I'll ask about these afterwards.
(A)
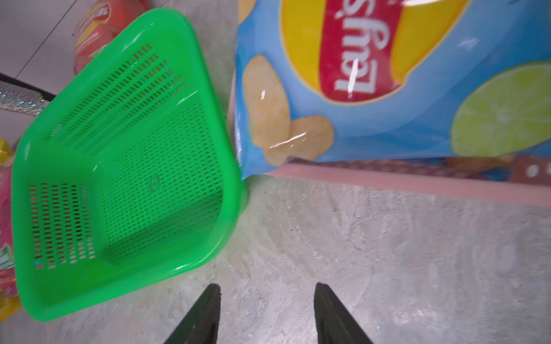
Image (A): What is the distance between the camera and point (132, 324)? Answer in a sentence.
That's 0.326 meters.
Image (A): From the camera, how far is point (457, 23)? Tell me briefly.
Approximately 0.082 meters.
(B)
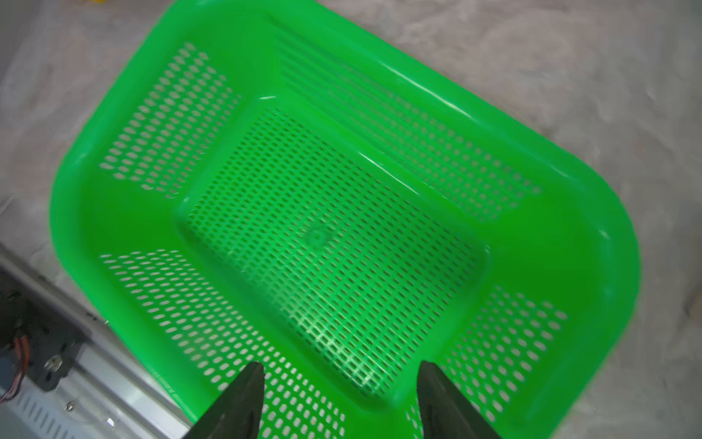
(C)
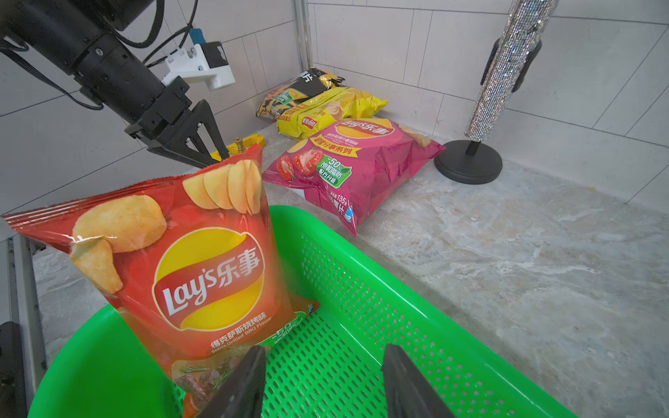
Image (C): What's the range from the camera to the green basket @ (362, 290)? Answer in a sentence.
The camera is 0.225 meters from the green basket @ (362, 290).
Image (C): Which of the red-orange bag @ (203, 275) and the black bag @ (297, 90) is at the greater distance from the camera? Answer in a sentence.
The black bag sits farther back.
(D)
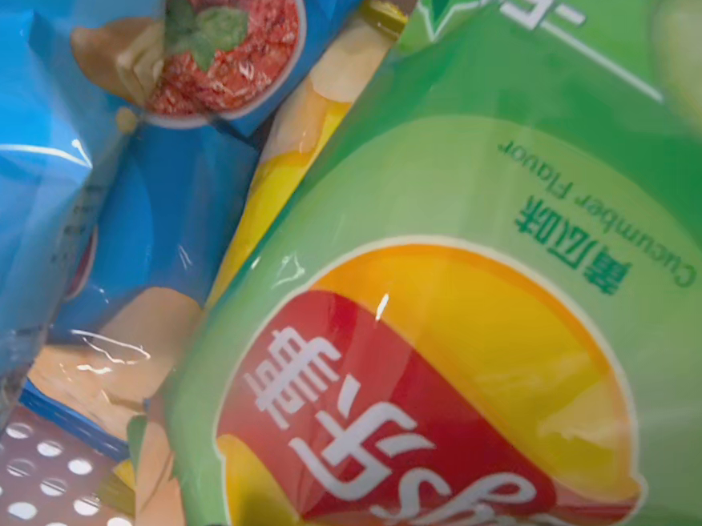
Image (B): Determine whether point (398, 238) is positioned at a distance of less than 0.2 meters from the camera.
No.
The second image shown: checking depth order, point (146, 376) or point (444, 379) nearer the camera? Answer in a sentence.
Point (444, 379) is closer to the camera.
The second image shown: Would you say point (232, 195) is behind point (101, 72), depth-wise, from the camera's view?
No.
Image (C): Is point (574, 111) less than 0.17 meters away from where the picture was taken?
No.
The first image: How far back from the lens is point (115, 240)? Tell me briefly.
About 0.358 meters.
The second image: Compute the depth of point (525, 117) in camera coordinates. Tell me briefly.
Looks like 0.249 meters.
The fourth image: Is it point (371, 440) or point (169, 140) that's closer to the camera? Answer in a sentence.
It looks like point (371, 440) is nearer.
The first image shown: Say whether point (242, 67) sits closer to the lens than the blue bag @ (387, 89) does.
No.
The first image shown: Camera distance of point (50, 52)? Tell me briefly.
Somewhere near 0.381 meters.
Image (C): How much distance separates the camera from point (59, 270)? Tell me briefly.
0.390 meters or so.
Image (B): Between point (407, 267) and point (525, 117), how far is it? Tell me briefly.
approx 0.187 meters
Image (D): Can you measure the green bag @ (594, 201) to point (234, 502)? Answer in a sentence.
It comes to 0.084 meters.
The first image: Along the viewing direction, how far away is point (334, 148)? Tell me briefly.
Looks like 0.120 meters.
